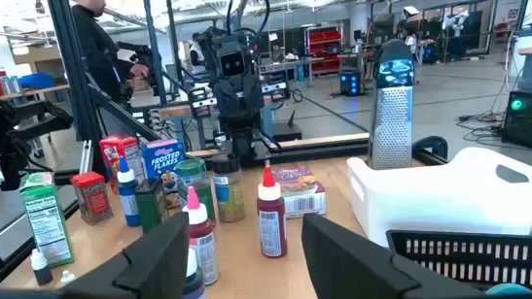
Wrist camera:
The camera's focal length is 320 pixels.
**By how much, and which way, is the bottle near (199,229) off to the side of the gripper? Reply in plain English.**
Estimate: 3.3 centimeters left.

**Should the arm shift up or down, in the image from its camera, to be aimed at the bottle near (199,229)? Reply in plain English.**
Down, in its own frame.

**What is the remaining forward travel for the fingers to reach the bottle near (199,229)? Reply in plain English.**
About 21.1 centimeters along the axis.

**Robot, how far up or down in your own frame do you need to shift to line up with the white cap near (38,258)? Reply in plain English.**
That's 19.4 centimeters down, gripper frame.

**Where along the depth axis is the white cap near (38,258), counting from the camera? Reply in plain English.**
The white cap near (38,258) sits about 41.0 centimeters away.

